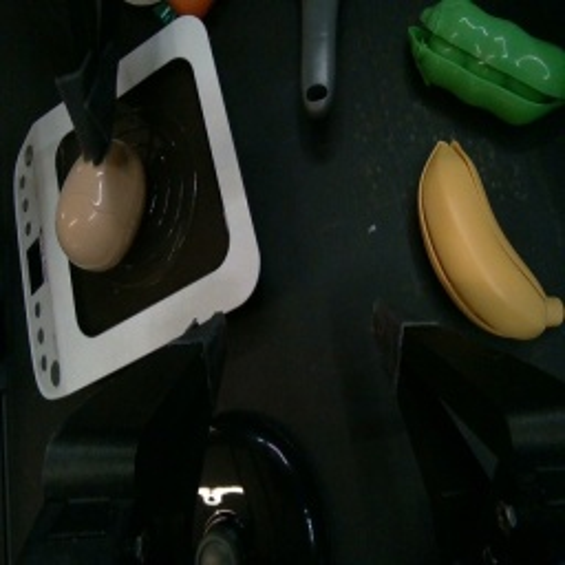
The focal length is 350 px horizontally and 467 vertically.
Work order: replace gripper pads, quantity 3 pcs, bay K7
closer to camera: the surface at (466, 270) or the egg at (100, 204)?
the surface at (466, 270)
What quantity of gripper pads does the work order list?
3 pcs
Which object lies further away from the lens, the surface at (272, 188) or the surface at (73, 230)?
the surface at (272, 188)
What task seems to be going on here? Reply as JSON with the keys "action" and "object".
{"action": "picking up or placing", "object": "egg"}
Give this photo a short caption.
Robot grippers among toy food on a dark table
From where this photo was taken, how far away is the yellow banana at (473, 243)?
16.0 cm
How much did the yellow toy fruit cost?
Can't tell from the photo
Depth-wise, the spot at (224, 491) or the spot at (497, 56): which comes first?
the spot at (497, 56)
